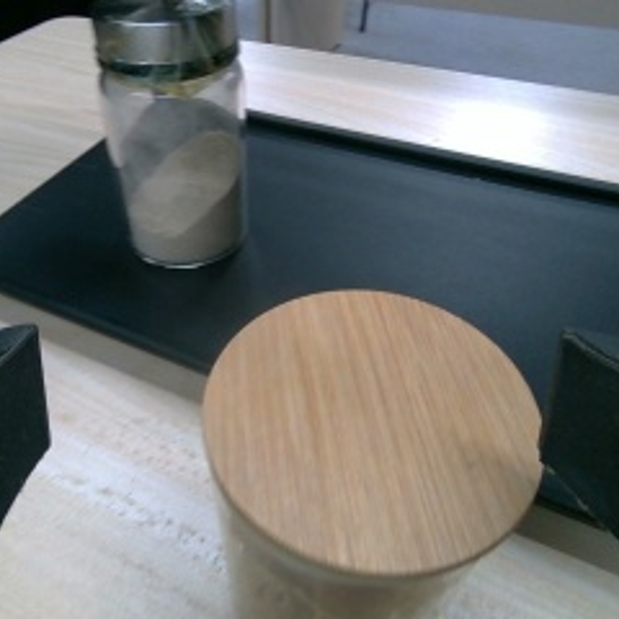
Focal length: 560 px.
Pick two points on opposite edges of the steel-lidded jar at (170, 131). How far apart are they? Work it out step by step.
Physical span ~ 6.7 cm
Endpoints: (107, 138), (241, 124)
Apparent span = sqrt((241 - 107)**2 + (138 - 124)**2) = 135 px
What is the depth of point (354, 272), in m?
0.320
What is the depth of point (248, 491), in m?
0.140
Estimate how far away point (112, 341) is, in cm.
29.7
